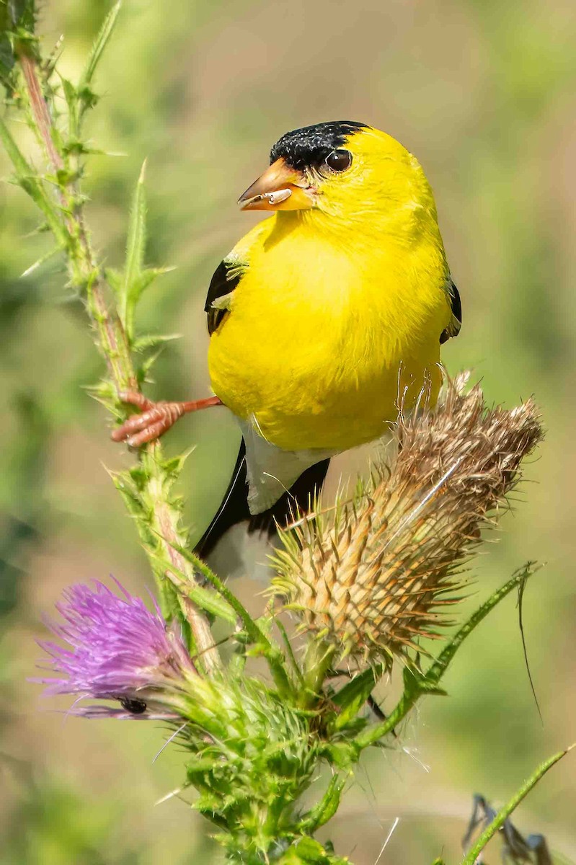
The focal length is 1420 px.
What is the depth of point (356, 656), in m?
0.26
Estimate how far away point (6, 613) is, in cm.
37.9
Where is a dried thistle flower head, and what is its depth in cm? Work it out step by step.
Pixel: (406, 528)
Edge pixels: (317, 635), (528, 401)
Span in the image = sqrt((528 - 317)^2 + (635 - 401)^2) = 315 px
Actual span: about 6.0 cm
Distance from the camera = focal length * actual span / span in the image = 1420 * 6.0 / 315 = 27.0 cm
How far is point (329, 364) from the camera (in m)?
0.32
